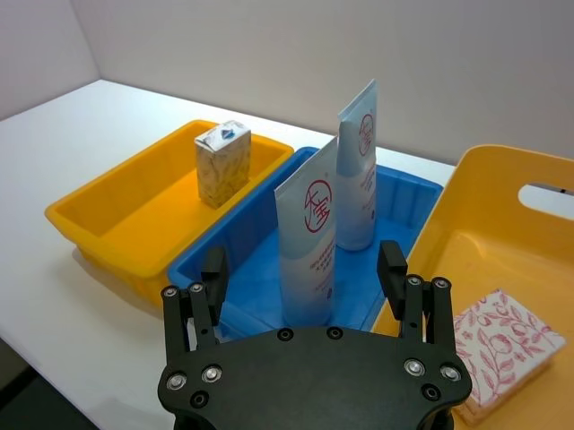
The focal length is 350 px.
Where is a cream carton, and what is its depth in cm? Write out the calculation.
Location: (221, 161)
Edges: (196, 164), (249, 164)
Apparent span = 249 − 196 = 53 px
Physical span ≈ 6.6 cm
Distance from the camera = focal length × physical span ÷ apparent span = 350 × 6.6 ÷ 53 = 43.6 cm
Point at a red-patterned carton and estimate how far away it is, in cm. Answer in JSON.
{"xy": [502, 344], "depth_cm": 27.6}
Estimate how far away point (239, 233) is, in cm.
35.9
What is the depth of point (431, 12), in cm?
41.6
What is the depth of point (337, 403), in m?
0.094
